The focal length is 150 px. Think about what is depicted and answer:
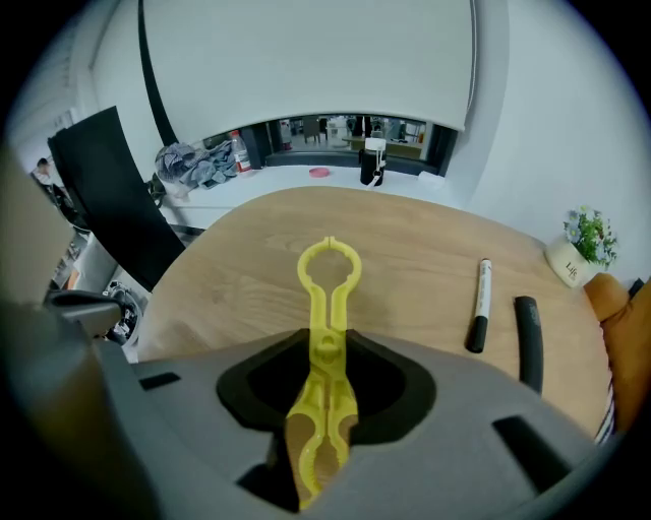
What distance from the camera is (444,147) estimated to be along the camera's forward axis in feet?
1.550

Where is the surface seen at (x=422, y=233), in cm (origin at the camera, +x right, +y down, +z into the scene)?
(15.7, -3.6, 22.6)

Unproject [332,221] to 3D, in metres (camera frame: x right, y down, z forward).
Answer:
(0.009, -0.056, 0.252)

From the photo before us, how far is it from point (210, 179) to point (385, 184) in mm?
821

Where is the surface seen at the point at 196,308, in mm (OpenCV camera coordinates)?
(-160, 66, 150)

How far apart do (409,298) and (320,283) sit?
10.0cm

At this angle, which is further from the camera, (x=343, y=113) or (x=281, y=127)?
(x=281, y=127)

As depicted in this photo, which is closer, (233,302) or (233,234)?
(233,302)

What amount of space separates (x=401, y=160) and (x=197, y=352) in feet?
2.841

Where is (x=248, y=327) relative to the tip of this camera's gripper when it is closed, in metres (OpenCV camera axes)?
(-0.073, 0.021, 0.031)

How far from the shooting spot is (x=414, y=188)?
498 mm

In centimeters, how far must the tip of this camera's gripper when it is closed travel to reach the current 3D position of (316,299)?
2.2

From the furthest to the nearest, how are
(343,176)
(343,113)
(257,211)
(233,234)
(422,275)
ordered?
(343,176), (343,113), (257,211), (233,234), (422,275)

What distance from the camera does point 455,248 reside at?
200 mm

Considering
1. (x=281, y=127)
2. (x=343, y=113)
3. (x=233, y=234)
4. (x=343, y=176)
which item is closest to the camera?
(x=233, y=234)

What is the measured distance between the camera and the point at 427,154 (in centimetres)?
63.5

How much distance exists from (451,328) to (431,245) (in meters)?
0.127

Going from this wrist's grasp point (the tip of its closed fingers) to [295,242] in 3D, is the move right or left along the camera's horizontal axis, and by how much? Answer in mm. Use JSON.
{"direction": "left", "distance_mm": 39}

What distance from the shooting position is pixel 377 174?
0.464m

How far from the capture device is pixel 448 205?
1.388 ft

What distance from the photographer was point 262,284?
0.173 meters

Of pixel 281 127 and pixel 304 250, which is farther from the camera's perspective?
pixel 281 127

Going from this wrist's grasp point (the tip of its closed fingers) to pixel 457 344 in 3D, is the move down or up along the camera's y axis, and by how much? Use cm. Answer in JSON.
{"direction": "down", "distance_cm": 3.7}

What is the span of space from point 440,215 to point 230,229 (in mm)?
409

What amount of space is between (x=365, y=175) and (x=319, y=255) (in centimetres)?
42.5

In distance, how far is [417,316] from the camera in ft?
0.454

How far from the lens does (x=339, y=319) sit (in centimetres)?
11.2
